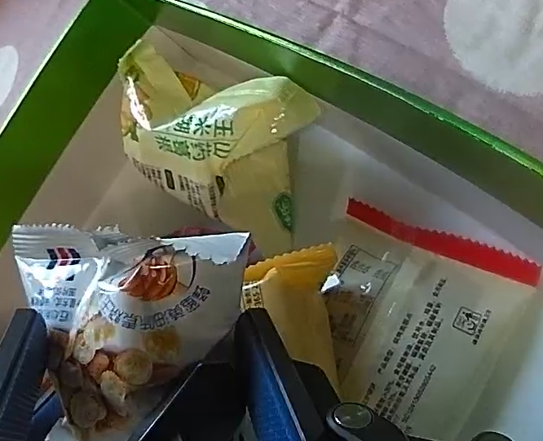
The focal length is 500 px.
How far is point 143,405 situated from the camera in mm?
102

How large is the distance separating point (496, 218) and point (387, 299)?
0.044 m

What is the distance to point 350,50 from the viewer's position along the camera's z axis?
212 millimetres

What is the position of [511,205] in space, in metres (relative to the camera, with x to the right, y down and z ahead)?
(0.063, -0.003, 0.119)

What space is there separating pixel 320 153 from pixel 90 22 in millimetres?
114

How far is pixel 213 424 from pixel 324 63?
0.295 feet

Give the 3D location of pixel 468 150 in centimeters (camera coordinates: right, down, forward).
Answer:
(4.6, -1.5, 10.9)

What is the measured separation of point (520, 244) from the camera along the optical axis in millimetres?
146

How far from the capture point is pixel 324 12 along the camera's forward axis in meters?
0.225

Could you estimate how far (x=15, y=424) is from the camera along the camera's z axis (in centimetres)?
7.9

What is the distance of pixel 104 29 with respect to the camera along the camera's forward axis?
20.3 centimetres

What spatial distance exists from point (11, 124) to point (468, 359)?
20.0 centimetres

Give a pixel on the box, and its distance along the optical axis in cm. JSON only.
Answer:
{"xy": [14, 164], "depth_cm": 20.6}

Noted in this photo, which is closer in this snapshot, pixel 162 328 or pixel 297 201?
pixel 162 328

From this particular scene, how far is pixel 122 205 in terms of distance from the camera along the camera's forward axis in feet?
0.798

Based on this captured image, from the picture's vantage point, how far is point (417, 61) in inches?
7.73

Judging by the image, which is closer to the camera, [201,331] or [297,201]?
[201,331]

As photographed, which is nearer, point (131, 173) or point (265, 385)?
point (265, 385)
